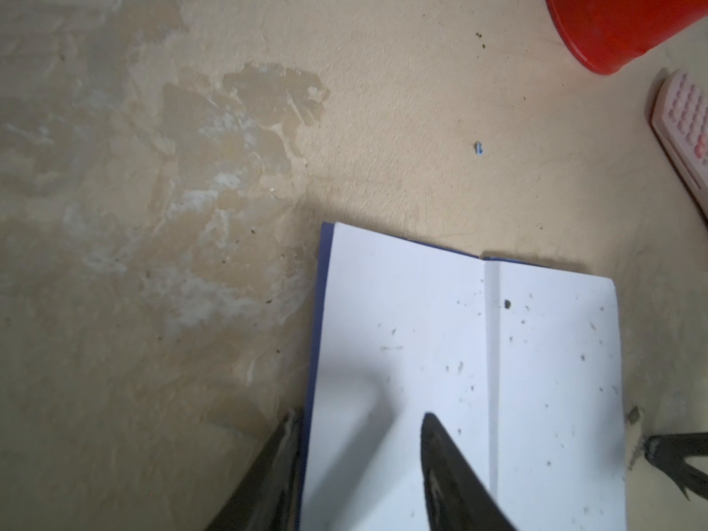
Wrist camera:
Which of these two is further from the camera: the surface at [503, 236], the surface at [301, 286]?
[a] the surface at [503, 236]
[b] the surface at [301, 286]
[a]
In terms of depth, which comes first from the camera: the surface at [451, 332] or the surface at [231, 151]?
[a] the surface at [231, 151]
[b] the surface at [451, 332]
[a]
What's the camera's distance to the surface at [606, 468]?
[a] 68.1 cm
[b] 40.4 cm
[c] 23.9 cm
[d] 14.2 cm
[d]
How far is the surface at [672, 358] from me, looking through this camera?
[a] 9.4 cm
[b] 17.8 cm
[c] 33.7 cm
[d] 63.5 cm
[b]
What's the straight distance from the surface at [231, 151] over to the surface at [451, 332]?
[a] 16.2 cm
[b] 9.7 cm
[b]
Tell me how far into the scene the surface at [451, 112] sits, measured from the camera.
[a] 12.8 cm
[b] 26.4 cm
[a]
